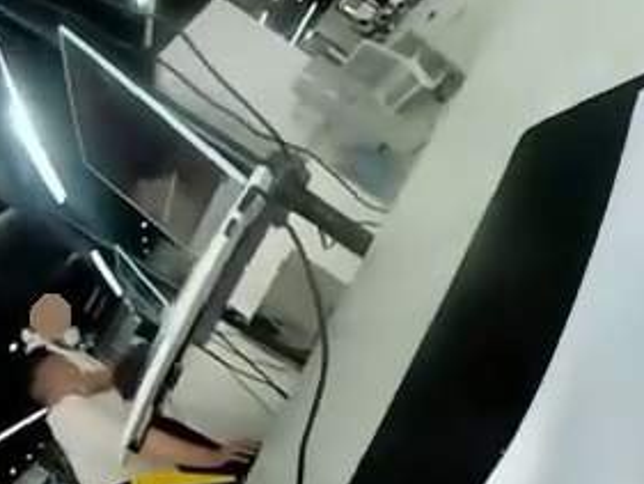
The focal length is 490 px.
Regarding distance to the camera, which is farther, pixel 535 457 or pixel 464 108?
pixel 464 108

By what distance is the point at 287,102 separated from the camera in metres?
4.254

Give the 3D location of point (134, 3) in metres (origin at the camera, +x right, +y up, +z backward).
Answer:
(-1.608, 2.054, -3.536)

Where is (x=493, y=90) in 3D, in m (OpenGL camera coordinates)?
(0.169, 0.159, -0.457)

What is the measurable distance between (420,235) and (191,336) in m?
0.204

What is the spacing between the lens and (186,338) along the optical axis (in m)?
0.380

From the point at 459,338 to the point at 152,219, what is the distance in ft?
1.835

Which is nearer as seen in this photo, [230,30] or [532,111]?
[532,111]

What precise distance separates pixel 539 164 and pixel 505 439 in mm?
179

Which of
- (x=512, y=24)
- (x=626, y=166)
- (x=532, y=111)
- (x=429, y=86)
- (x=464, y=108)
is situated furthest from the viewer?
(x=429, y=86)

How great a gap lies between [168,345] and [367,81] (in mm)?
3128

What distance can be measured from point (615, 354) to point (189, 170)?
40.9 centimetres

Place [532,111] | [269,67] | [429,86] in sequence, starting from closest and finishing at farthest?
[532,111], [429,86], [269,67]

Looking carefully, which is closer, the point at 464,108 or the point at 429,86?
the point at 464,108

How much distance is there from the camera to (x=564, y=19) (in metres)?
0.402

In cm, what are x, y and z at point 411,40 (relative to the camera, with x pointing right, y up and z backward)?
(52.0, 127.5, -281.1)

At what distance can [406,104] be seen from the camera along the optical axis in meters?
3.149

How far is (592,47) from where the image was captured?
30.6 cm

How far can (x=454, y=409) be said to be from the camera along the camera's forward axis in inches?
7.93

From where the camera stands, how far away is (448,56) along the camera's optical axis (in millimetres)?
2625

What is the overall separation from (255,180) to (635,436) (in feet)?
1.168

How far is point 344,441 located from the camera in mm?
278

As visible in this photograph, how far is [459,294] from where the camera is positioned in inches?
10.44
